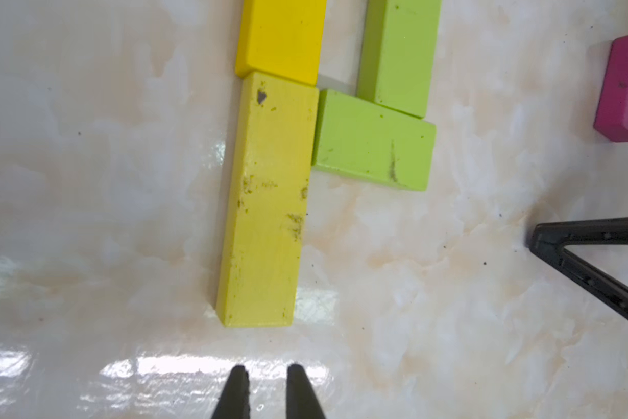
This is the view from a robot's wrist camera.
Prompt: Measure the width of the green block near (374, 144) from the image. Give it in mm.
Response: Approximately 30 mm.

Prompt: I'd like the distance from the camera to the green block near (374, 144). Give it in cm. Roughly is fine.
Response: That's 15 cm.

